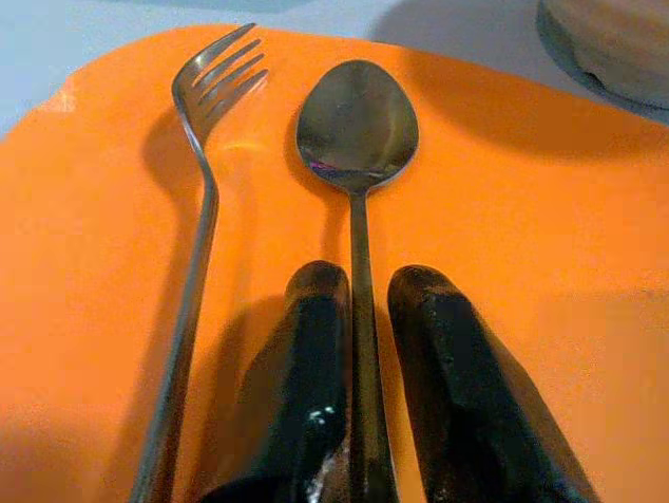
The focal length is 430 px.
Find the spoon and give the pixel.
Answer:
[357, 129]

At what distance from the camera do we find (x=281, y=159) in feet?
0.445

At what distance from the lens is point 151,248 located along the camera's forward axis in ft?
0.395

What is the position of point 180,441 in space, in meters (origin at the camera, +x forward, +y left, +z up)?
(0.090, 0.032, -0.040)

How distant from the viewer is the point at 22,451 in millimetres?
92

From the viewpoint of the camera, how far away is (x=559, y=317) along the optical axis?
10.9cm

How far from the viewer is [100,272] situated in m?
0.116

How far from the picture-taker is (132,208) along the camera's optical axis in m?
0.127

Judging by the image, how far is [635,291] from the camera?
0.111 meters

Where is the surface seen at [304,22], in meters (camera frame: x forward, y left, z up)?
(0.189, 0.013, 0.102)

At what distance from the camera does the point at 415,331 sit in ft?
0.255

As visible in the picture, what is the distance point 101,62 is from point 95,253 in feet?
0.242

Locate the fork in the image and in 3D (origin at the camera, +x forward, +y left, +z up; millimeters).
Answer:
(210, 194), at (126, 37, 17)

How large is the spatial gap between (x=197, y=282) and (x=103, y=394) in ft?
0.108

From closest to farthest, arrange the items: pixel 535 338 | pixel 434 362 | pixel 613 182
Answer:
pixel 434 362, pixel 535 338, pixel 613 182

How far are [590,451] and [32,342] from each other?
13.2cm

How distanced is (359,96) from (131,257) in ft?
0.288

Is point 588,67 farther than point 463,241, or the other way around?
point 588,67
